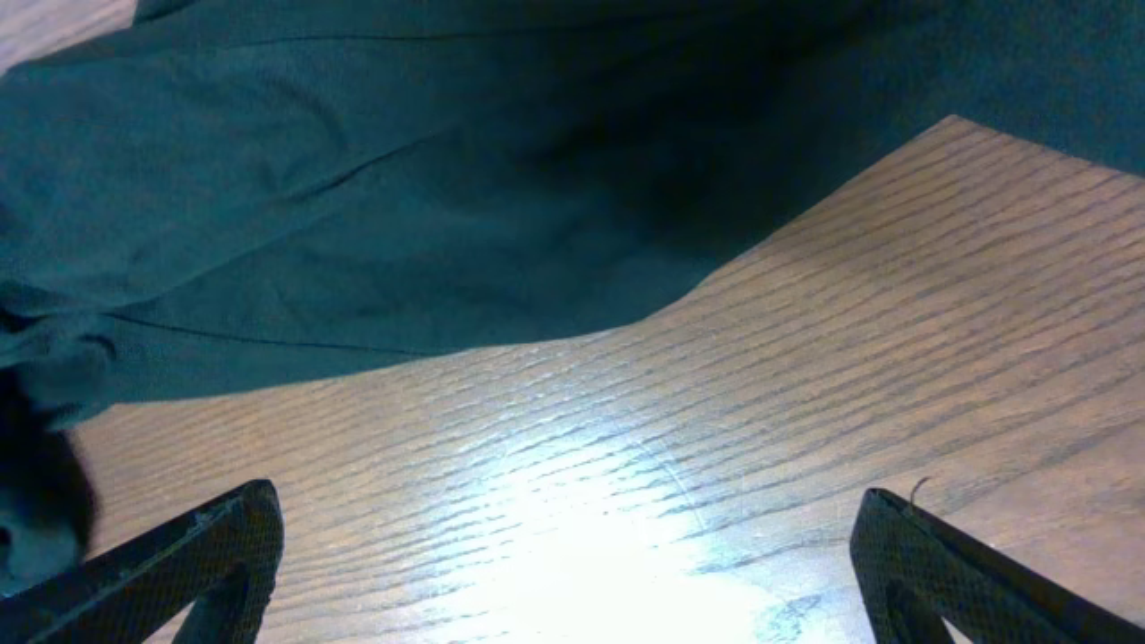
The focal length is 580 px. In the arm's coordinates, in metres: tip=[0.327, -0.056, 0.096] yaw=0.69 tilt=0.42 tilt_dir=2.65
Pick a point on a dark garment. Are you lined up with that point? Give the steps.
Dark garment: at (335, 186)
Spot straight below the gripper: (620, 407)
Gap right in the image ≈ -0.103 m
Gap up in the image ≈ 0.077 m
Image right, in the arm's axes = (cos(yaw), sin(yaw)) = (cos(0.69), sin(0.69)) = (0.771, 0.637)
Image up, in the arm's axes = (-sin(yaw), cos(yaw)) = (-0.637, 0.771)
Move = gap right × image right + gap up × image up = -0.103 × (0.771, 0.637) + 0.077 × (-0.637, 0.771) = (-0.128, -0.006) m
Goal = tip + move = (0.327, -0.056) + (-0.128, -0.006) = (0.199, -0.062) m
Length of the move = √((-0.128)² + (-0.006)²) = 0.128 m
Lined up (within 0.02 m)? 0.128 ≥ 0.02, so no
